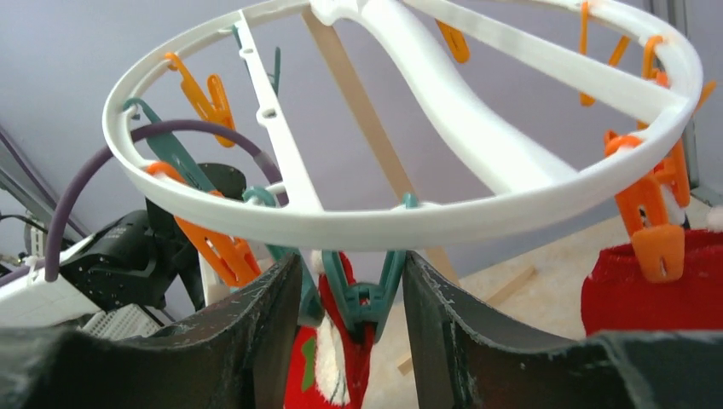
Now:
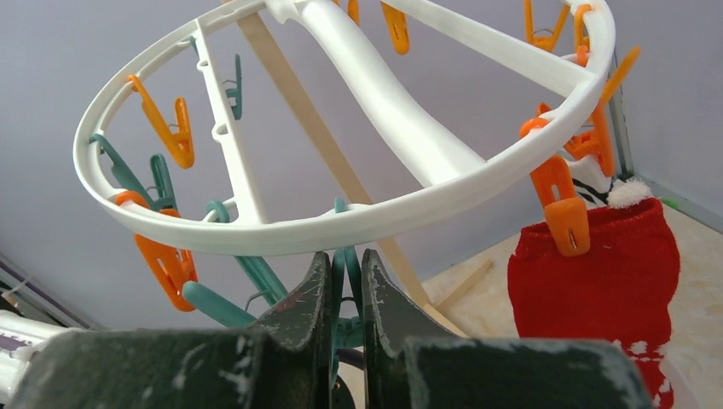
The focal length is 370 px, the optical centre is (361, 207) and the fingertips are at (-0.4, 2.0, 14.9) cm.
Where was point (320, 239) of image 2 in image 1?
[385, 234]
